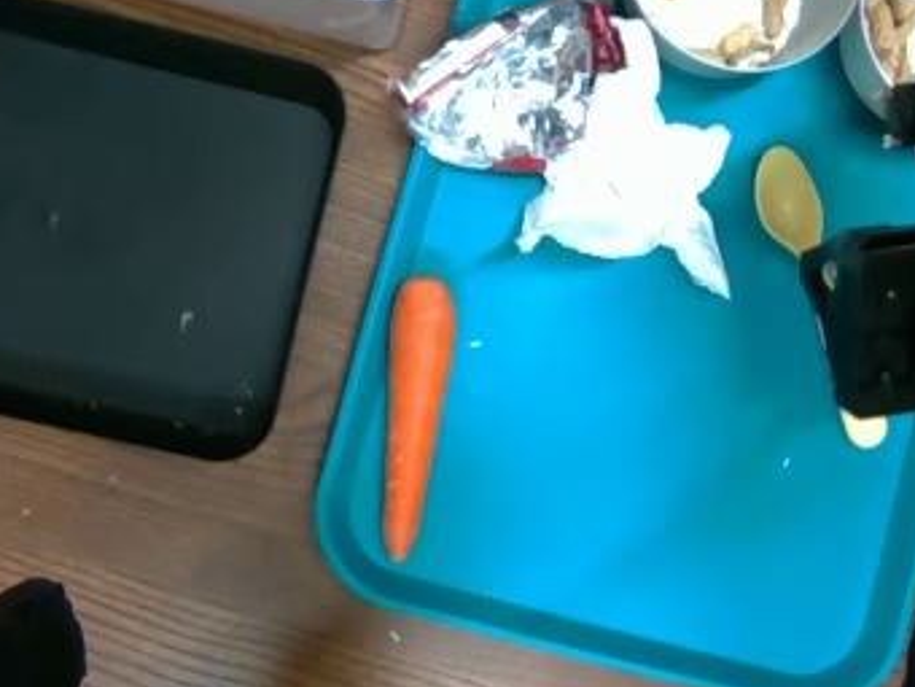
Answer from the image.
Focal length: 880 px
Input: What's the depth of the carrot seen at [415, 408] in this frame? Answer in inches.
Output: ~16.2 in
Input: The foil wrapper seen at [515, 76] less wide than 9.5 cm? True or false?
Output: true
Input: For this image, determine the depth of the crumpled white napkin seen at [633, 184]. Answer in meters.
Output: ~0.422 m
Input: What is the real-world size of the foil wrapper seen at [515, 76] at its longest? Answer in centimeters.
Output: ~10.6 cm
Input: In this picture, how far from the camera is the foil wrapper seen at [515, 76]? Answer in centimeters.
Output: ~41.1 cm
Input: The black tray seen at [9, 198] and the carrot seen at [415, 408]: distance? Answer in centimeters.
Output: ~22.1 cm
